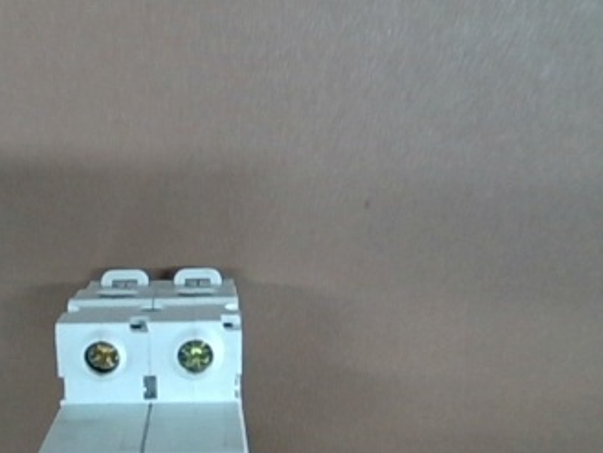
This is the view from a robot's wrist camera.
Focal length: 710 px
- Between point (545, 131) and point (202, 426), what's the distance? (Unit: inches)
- About 4.4 inches.
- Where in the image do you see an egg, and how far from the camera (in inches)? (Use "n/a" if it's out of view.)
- n/a
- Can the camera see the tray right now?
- No
